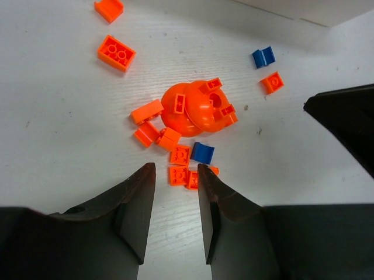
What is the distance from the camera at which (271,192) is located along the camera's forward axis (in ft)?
0.73

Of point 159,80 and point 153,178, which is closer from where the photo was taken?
point 153,178

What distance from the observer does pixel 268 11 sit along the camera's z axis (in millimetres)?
227

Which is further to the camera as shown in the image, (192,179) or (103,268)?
(192,179)

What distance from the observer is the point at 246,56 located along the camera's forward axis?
8.65 inches

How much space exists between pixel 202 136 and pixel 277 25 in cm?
14.2

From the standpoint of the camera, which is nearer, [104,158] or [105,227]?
[105,227]

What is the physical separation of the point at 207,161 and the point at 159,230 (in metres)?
0.07

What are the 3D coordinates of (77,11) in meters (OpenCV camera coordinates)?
(-0.086, -0.102, 0.174)

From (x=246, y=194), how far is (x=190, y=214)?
5.8cm

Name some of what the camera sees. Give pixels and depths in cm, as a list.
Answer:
- bench (59, 117): 16.8 cm
- blue brick (202, 153): 19.6 cm
- unsorted legos (179, 104): 17.8 cm

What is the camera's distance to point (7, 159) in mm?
158

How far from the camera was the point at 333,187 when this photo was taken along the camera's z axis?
24.8 cm

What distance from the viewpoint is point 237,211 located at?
0.236ft

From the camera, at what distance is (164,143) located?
0.18m

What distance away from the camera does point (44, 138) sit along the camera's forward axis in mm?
165

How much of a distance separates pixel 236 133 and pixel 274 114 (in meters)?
0.05

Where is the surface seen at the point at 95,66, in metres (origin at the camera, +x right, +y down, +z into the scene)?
(-0.072, -0.060, 0.177)
